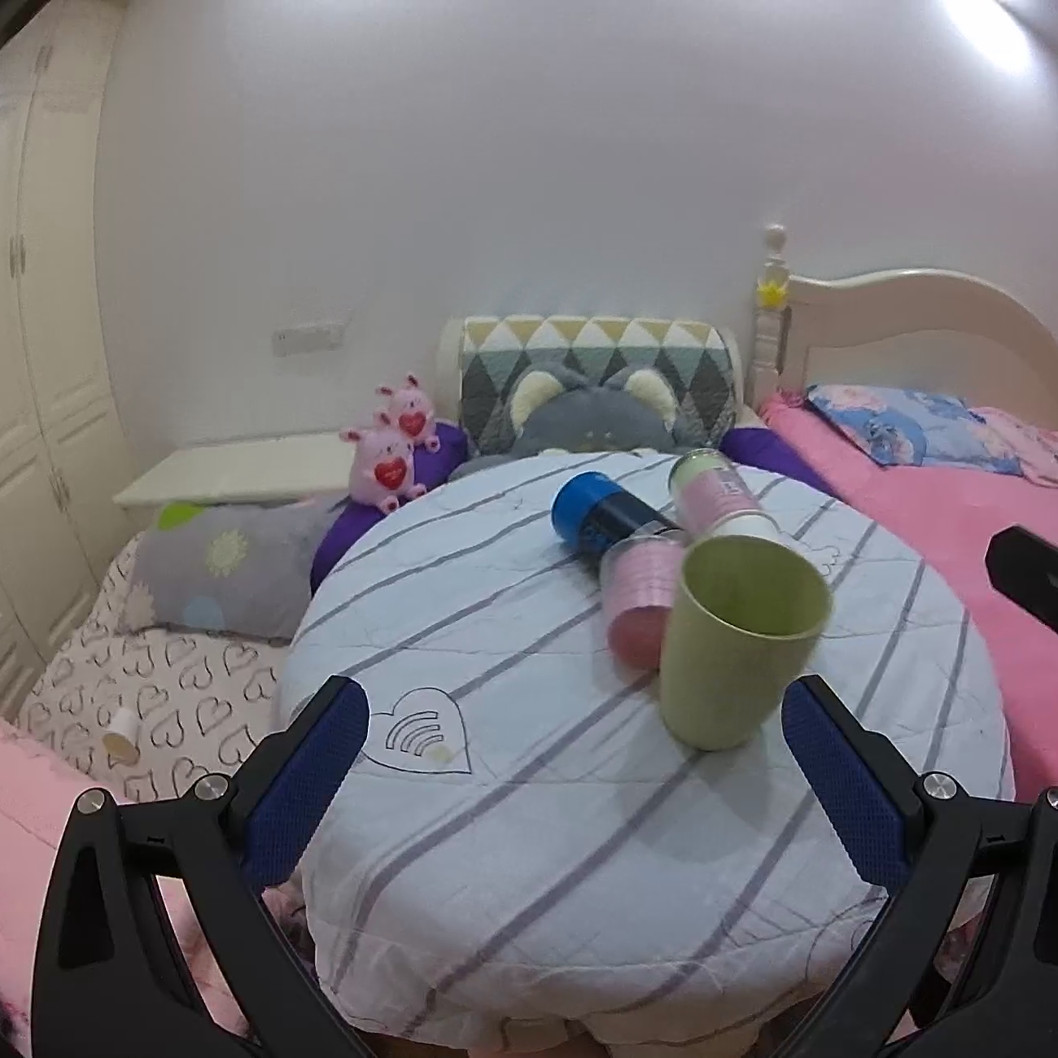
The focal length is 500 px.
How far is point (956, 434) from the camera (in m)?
1.075
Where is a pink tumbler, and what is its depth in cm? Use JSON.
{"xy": [638, 597], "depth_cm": 29.5}
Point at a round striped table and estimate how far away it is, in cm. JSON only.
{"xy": [519, 813], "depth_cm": 21.9}
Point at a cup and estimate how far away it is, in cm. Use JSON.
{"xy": [732, 648], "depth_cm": 20.3}
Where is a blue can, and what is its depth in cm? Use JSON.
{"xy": [600, 513], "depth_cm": 37.5}
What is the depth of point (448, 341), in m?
1.137
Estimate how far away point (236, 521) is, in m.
0.968
